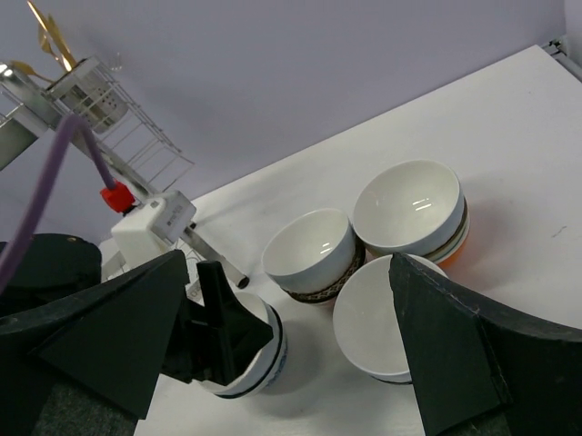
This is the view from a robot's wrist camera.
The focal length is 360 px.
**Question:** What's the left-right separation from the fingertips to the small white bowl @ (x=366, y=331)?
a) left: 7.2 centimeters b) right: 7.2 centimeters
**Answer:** b

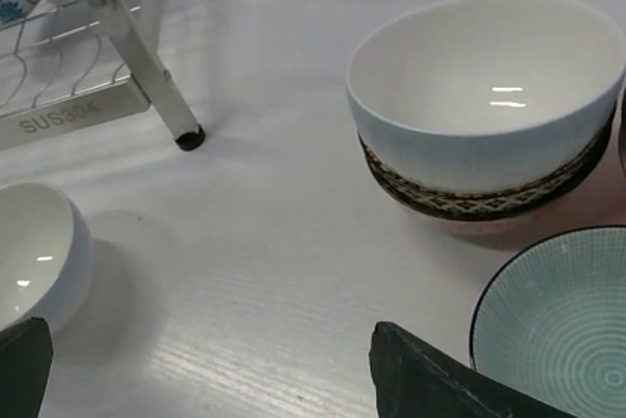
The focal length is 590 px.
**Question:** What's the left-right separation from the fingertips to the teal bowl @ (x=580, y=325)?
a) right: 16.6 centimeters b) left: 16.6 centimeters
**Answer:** a

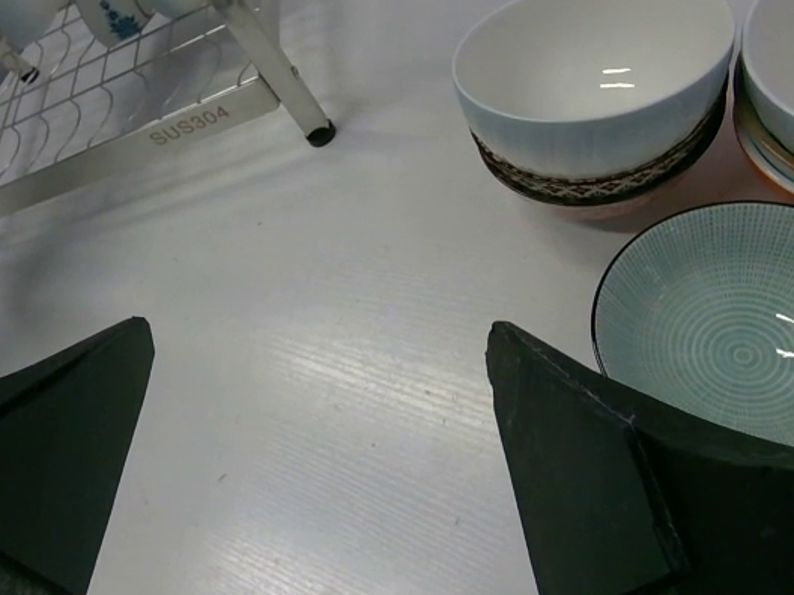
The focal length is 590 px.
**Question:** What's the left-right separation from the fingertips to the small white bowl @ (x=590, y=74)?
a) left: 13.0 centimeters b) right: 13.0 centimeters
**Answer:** b

